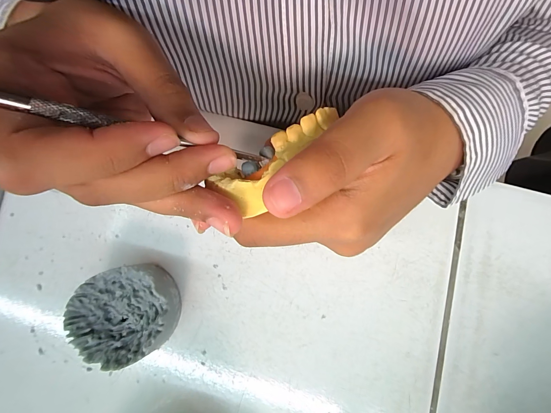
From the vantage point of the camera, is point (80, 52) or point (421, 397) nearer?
point (80, 52)

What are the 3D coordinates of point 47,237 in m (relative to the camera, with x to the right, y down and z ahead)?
(-0.148, 0.020, 0.181)

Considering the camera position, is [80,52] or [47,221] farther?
[47,221]

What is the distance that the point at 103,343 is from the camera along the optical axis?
151 millimetres

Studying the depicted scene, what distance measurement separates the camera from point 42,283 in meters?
0.176

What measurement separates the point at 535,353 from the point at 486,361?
2.9 cm

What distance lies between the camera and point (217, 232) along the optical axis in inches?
7.13

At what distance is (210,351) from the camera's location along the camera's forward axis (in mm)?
166

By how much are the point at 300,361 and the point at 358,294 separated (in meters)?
0.053

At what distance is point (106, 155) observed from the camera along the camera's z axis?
0.081 m

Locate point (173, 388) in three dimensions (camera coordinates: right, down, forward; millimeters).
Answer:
(-60, 107, 163)

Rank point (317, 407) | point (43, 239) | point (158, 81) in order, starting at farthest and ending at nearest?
point (43, 239), point (317, 407), point (158, 81)

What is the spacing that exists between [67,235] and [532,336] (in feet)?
0.968

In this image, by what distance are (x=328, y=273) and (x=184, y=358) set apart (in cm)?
10.1

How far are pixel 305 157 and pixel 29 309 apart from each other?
0.649 feet

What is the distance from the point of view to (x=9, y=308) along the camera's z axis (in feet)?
0.566

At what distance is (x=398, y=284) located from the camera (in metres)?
0.172

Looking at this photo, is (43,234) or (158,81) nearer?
(158,81)

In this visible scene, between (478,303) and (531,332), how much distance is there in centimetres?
3.3

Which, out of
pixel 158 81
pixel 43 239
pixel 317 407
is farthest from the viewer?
pixel 43 239

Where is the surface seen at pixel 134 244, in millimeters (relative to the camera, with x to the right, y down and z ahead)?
(-92, 25, 181)

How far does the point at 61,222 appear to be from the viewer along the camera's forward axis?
18.4cm

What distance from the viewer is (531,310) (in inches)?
6.59
